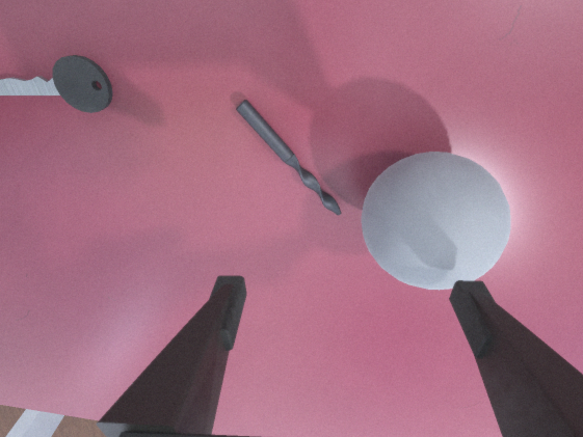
1. I want to know how far the ball at (435, 220) is from the key at (63, 83). Reply in plain English.
My estimate is 15.7 centimeters.
2. 7 centimeters — is the ball at (435, 220) closer than that to the camera?
no
3. Tell me how far into the scene the key at (63, 83) sits, measured from the camera. Reply in plain English.
It's about 13.2 centimeters away.
4. Give me the depth of the spot at pixel (31, 160). Reply in plain English.
It's 15.7 centimeters away.
5. the spot at pixel (429, 361) vs the spot at pixel (535, 19), which is further away
Reply in plain English.
The spot at pixel (429, 361) lies farther out.
6. Could you work out the distance between the spot at pixel (429, 361) and the spot at pixel (314, 330)? Reply in plain English.
Looks like 9.3 centimeters.
